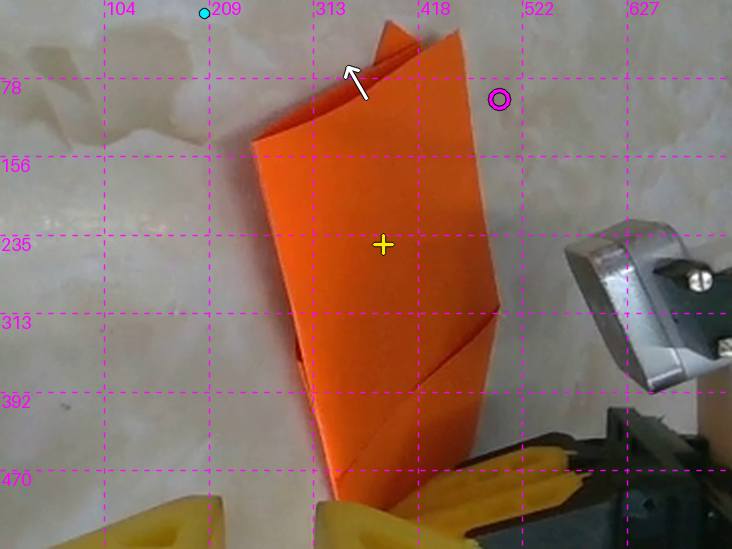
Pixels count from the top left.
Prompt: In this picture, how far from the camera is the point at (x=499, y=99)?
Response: 10.9 inches

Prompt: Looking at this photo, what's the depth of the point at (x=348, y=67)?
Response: 8.7 inches

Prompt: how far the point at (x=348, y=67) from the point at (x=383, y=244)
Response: 2.0 inches

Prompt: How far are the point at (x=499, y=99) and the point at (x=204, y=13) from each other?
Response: 5.0 inches

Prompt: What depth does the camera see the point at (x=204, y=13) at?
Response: 7.1 inches

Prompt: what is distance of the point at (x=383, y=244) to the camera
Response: 9.0 inches

